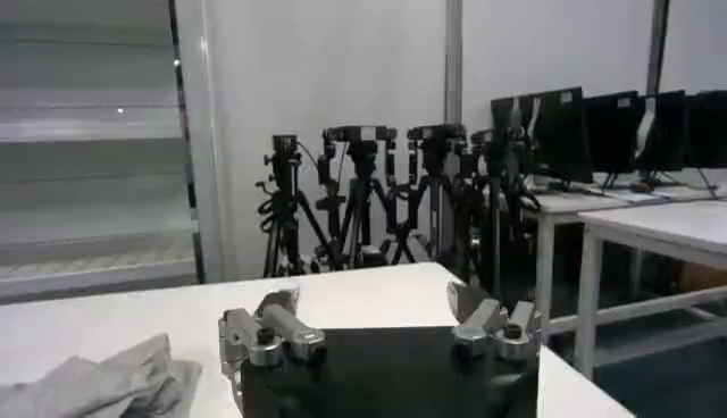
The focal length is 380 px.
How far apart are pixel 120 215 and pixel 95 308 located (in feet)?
2.729

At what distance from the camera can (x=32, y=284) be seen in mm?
917

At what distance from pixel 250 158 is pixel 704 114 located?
186.2 cm

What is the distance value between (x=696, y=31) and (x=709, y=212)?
5.255 feet

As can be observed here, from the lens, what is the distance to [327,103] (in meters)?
1.664

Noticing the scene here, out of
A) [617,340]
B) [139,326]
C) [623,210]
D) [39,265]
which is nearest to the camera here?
[139,326]

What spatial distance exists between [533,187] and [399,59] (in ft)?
2.843

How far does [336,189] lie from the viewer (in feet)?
4.038

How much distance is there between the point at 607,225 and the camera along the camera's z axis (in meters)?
1.076

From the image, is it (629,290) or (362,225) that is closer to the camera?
(362,225)

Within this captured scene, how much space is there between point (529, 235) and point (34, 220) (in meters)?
1.682

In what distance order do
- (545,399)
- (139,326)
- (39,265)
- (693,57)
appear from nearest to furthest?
(545,399) < (139,326) < (39,265) < (693,57)

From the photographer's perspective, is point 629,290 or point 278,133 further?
point 629,290

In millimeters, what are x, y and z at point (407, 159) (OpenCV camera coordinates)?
(183, -263, 1757)

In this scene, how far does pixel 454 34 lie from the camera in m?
1.782

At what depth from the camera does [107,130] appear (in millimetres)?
951

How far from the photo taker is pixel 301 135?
1.648 m

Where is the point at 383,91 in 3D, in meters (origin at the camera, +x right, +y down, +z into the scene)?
(0.071, -0.574, 1.732)

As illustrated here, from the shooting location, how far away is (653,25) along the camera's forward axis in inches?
80.07

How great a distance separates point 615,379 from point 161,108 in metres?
1.958

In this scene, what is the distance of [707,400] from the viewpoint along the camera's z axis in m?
1.312

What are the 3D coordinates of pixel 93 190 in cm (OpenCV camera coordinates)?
(-92.8, -8.8, 125.9)

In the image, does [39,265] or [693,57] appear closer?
[39,265]
